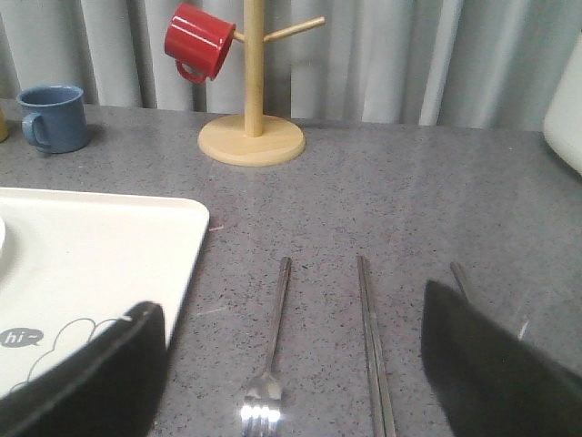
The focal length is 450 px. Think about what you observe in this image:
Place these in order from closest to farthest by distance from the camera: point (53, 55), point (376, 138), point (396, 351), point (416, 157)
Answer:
point (396, 351) < point (416, 157) < point (376, 138) < point (53, 55)

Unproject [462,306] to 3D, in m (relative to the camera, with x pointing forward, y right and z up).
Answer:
(0.104, 0.040, -0.023)

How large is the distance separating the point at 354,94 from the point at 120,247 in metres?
0.449

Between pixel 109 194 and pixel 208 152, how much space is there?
151mm

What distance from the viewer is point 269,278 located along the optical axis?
15.79 inches

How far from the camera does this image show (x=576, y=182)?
57.6cm

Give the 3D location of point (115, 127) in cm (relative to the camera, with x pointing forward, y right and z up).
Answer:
(64.2, -24.7, 11.4)

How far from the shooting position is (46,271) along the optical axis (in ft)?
1.282

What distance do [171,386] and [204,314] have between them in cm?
6.6

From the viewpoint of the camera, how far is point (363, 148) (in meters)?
0.628

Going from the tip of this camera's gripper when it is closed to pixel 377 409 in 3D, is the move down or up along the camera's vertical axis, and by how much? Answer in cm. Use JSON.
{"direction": "down", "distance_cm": 10.2}

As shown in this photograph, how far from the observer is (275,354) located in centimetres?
33.4

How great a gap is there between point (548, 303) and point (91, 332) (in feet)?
1.242

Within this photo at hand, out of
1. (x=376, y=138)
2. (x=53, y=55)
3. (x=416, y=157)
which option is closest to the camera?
(x=416, y=157)

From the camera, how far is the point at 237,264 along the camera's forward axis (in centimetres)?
41.3

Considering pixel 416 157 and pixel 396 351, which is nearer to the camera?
pixel 396 351

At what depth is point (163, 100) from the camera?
2.370 ft

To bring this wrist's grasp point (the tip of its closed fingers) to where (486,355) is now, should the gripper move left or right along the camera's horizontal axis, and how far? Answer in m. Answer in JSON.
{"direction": "right", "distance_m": 0.034}

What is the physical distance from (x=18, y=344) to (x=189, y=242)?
15.9cm

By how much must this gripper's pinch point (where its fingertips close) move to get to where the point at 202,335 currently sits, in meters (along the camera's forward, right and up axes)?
(0.228, -0.069, -0.066)

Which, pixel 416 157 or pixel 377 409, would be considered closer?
pixel 377 409

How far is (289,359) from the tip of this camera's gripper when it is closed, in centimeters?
22.9

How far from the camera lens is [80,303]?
363mm

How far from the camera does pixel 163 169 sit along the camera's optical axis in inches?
21.66

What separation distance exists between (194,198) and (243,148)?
0.390 feet

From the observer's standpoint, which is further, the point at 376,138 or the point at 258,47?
the point at 376,138

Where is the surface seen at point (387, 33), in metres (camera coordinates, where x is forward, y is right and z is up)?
(0.650, 0.144, 0.252)
